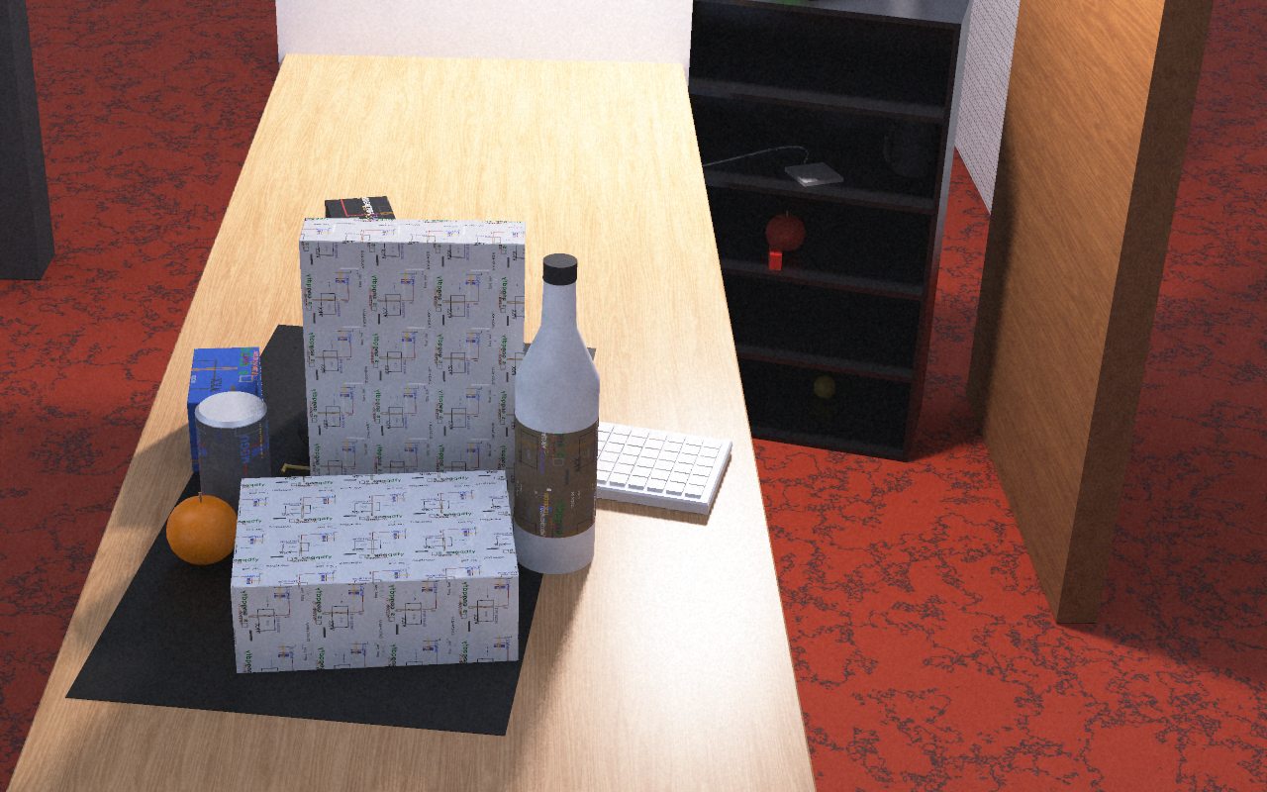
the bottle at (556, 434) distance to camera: 1.69 m
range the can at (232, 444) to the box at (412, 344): 0.19 m
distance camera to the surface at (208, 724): 1.56 m
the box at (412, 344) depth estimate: 1.73 m
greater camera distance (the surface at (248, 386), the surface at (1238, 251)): the surface at (1238, 251)
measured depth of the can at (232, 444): 1.75 m
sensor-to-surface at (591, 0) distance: 3.00 m
